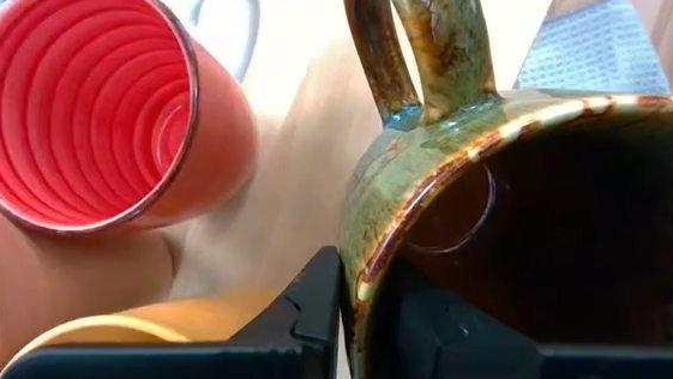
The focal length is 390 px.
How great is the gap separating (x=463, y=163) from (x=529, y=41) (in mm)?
179

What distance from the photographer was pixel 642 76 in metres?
0.33

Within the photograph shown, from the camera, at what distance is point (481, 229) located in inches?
5.88

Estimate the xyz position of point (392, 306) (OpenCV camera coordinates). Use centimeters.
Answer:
(1.2, 2.5, 8.2)

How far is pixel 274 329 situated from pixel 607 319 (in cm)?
10.8

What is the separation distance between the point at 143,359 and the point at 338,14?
0.727 ft

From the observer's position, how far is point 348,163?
8.59 inches

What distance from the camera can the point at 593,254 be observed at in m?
0.12

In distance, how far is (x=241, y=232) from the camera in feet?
0.73

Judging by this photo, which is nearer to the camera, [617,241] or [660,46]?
[617,241]

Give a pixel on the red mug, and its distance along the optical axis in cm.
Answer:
(86, 100), 16.4 cm

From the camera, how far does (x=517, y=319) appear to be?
0.427ft

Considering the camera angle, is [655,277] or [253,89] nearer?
[655,277]

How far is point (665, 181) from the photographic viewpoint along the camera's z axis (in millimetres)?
99

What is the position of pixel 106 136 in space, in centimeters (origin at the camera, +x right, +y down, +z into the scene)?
(-10.5, -2.4, 17.5)

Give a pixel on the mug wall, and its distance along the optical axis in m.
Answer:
(517, 220), 0.142 m

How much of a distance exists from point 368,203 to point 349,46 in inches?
6.18

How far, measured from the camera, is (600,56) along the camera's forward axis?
33.6 cm

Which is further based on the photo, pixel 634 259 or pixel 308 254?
pixel 308 254
